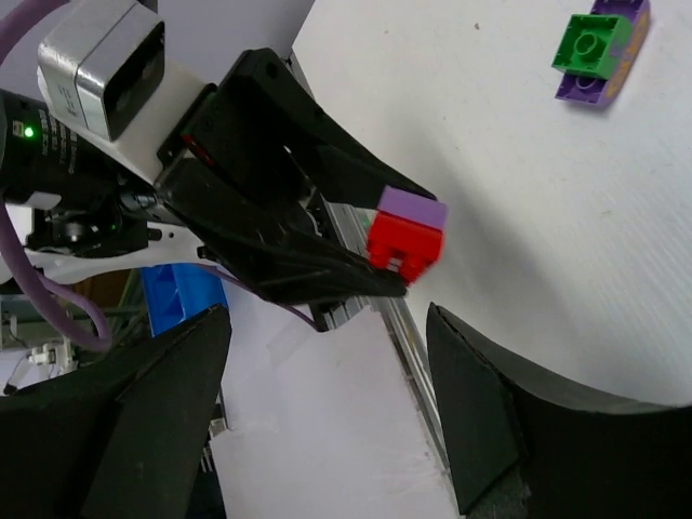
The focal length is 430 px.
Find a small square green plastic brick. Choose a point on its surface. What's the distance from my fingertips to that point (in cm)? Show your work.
Where the fingertips would meet: pixel (328, 313), depth ≈ 14.9 cm
Small square green plastic brick: pixel (595, 40), depth ≈ 25.6 cm
Ahead = object depth - fingertip depth = 25.6 - 14.9 = 10.7 cm
Right of the fingertips ≈ 15.9 cm
Down from the fingertips ≈ -15.5 cm
Straight-line distance = √(ahead² + right² + down²) = √(10.7² + 15.9² + (-15.5)²) = 24.6 cm
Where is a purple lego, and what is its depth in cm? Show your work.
Position in the image: (402, 204)
Opposite edges: (381, 197), (445, 218)
Apparent span = √((445 - 381)² + (218 - 197)²) = 67 px
Physical span ≈ 3.2 cm
Distance from the camera = focal length · physical span / apparent span = 430 · 3.2 / 67 = 20.5 cm
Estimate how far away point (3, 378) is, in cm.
273.1
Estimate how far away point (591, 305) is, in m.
0.30
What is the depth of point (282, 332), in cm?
63.8
